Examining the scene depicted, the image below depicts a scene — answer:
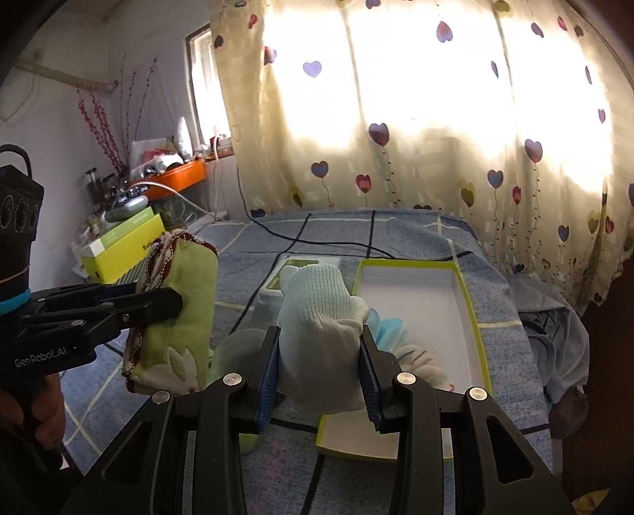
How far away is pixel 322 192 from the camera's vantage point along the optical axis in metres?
0.637

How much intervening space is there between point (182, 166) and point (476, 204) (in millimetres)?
885

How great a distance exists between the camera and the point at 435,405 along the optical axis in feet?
0.202

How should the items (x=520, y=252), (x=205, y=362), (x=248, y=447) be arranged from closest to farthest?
(x=205, y=362) < (x=248, y=447) < (x=520, y=252)

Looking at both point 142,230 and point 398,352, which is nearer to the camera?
point 398,352

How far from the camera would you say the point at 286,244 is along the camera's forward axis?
0.533 m

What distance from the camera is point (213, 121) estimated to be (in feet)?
2.298

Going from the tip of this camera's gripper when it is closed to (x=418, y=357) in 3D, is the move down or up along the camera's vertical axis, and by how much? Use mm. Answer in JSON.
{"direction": "down", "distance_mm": 44}

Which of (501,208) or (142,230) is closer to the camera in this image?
(501,208)

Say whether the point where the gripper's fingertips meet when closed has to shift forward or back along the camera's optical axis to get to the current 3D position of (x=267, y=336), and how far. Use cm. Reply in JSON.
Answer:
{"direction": "back", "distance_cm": 2.3}

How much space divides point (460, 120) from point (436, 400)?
635 mm

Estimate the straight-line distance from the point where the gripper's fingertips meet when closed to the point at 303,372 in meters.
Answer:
0.033

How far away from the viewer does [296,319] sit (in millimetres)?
104

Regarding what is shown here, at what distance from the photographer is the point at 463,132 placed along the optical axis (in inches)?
17.71

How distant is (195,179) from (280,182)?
13.39 inches

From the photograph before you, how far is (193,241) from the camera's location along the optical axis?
0.157 metres

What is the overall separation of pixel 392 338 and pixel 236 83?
66.2 centimetres

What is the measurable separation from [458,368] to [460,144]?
0.525 metres

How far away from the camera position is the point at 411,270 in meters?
0.359

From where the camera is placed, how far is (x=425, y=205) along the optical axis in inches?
22.35

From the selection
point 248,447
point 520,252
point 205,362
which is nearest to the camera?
point 205,362

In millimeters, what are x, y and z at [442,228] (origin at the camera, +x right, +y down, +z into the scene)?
(277, -90, 481)

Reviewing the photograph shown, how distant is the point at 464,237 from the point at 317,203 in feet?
1.284

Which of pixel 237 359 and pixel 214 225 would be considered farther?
pixel 214 225

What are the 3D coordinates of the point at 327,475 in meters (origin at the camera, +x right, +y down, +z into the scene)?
(0.010, 0.181, 0.157)

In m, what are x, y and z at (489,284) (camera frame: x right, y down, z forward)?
(0.276, 0.024, 0.316)

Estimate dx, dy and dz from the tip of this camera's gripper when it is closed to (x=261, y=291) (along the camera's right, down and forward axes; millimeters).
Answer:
(-65, -10, 153)
